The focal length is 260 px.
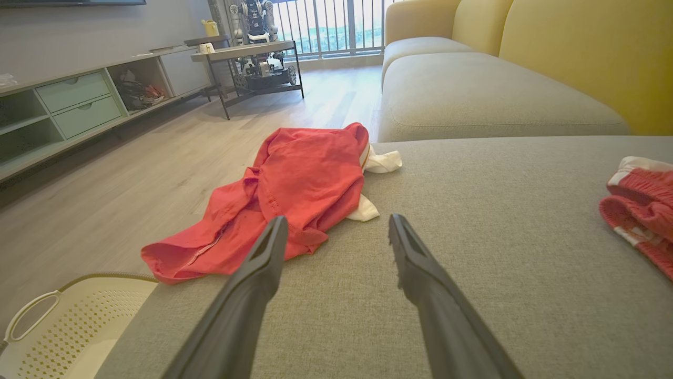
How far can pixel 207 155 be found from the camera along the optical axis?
140.1 centimetres

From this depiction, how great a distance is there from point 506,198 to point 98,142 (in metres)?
2.444

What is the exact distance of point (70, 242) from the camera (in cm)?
91.2

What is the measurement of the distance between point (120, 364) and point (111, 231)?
0.993 meters

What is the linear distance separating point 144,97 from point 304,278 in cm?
223.9

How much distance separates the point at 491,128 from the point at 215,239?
613 mm

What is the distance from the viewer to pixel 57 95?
51.45 inches

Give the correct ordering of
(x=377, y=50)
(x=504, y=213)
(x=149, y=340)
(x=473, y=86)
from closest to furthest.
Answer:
1. (x=149, y=340)
2. (x=504, y=213)
3. (x=473, y=86)
4. (x=377, y=50)

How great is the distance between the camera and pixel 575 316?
0.170m

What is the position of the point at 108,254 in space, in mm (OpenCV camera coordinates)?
(-764, 251, 845)

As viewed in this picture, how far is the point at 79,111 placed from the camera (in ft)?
4.654

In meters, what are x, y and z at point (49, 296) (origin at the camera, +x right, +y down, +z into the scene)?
(-0.629, 0.257, 0.530)

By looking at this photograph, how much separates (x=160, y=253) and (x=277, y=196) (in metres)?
0.147

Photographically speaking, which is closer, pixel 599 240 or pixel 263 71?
pixel 599 240

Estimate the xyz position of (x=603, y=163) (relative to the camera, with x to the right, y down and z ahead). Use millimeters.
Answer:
(340, -21, 309)

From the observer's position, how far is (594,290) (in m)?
0.181

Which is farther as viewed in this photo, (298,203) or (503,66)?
(503,66)

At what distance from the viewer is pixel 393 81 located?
99.3 centimetres

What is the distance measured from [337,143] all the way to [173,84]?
7.224 feet

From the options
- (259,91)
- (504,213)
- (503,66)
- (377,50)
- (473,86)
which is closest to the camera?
(504,213)

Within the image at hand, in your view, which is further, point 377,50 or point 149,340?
point 377,50

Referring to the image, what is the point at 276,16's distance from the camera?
10.240ft

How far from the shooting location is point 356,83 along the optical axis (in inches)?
92.77
